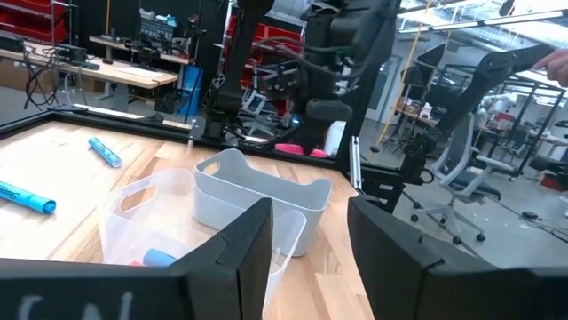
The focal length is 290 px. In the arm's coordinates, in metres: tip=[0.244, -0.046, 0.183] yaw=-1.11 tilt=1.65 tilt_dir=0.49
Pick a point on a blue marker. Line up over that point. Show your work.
Blue marker: at (16, 192)
Where the gripper would land: below the image
Offset right in the image ~ -0.324 m
Offset up in the image ~ 0.239 m
Image right, in the arm's axes = (cos(yaw), sin(yaw)) = (cos(-1.11), sin(-1.11)) = (0.445, -0.896)
Image up, in the arm's axes = (-sin(yaw), cos(yaw)) = (0.896, 0.445)
Move = offset right * image right + offset up * image up = -0.324 * (0.445, -0.896) + 0.239 * (0.896, 0.445) = (0.070, 0.397) m
Goal = tip + move = (0.244, -0.046) + (0.070, 0.397) = (0.314, 0.351) m
Distance to move = sqrt(0.070**2 + 0.397**2) = 0.403 m
Already lined up (within 0.02 m)? 0.403 >= 0.02, so no
